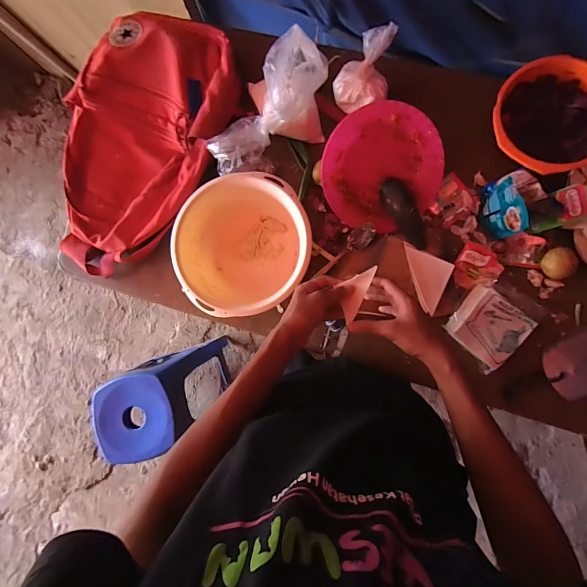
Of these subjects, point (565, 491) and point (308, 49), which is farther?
point (565, 491)

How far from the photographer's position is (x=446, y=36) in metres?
0.81

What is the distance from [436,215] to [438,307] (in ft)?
0.58

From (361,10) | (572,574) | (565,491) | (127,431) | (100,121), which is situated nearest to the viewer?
(572,574)

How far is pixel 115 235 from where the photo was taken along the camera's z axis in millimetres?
644

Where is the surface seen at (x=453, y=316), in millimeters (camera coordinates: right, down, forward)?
(292, 42, 596)

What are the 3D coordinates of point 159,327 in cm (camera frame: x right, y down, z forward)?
(-60.9, 15.4, 147.9)

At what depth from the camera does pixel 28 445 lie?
1.52m

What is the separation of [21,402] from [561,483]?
237.6cm

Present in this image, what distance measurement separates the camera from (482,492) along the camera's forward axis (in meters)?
0.37

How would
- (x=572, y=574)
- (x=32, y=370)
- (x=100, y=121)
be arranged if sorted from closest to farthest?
1. (x=572, y=574)
2. (x=100, y=121)
3. (x=32, y=370)

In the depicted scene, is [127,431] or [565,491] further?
[565,491]

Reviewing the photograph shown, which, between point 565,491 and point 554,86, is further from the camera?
point 565,491

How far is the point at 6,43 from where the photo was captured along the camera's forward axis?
1506 millimetres

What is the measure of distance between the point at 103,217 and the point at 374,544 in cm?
73.9

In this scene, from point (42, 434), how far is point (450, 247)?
186.0 cm

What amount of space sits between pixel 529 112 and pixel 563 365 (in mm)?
465

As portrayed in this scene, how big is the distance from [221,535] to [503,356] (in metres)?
0.55

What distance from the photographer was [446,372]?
0.40 m

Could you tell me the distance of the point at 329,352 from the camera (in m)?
0.65

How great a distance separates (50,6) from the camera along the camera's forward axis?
1132mm

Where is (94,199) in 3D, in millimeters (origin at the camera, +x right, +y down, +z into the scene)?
(-418, -199, 687)

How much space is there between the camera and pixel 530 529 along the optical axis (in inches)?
12.51
